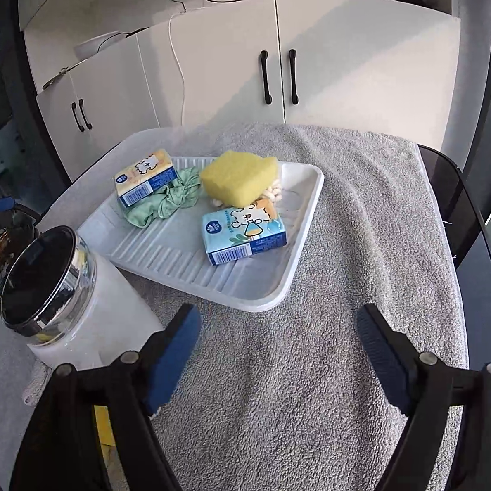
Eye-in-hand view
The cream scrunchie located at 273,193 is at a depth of 10.6 inches.
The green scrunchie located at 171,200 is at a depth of 10.9 inches.
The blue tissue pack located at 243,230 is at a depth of 9.0 inches.
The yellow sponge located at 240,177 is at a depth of 9.5 inches.
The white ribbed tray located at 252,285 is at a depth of 8.6 inches.
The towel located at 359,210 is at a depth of 10.3 inches.
